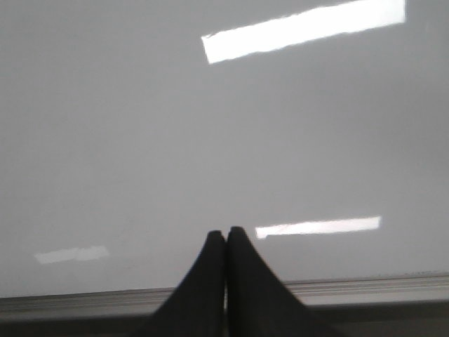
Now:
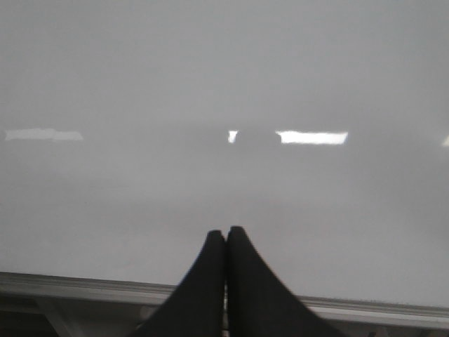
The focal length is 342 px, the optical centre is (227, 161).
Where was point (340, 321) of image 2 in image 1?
[383, 303]
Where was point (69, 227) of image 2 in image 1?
[64, 235]
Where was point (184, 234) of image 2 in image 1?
[186, 224]
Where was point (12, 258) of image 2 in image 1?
[3, 281]
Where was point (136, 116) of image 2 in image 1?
[130, 109]
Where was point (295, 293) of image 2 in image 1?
[320, 276]
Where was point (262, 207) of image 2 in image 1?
[265, 179]
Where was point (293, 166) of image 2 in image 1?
[292, 129]
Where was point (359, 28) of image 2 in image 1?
out of view
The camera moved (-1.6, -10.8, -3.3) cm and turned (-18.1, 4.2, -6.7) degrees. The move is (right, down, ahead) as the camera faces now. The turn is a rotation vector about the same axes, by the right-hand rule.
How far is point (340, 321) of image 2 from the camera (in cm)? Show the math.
Match in image 1: (383, 303)
Lens distortion: small
Without the rotation = (383, 303) rotated by (18.1, -4.2, 6.7) degrees = (333, 199)
Parallax in y = 199 − 321 = -122 px
Pixels from centre = 199 − 161 = 38 px
Depth = (focal length × move down − pixels from centre × move ahead) / parallax = (342 × (-10.8) − 38 × (-3.3)) / (-122) = (-3693.6 − (-125.4)) / (-122) = -3568.2 / (-122) = 29.2 cm
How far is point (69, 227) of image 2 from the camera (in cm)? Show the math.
Match in image 1: (64, 235)
Lens distortion: small
Without the rotation = (64, 235) rotated by (18.1, -4.2, 6.7) degrees = (32, 105)
Parallax in y = 105 − 227 = -122 px
Pixels from centre = 105 − 161 = -56 px
Depth = (focal length × move down − pixels from centre × move ahead) / parallax = (342 × (-10.8) − (-56) × (-3.3)) / (-122) = (-3693.6 − 184.8) / (-122) = -3878.4 / (-122) = 31.8 cm
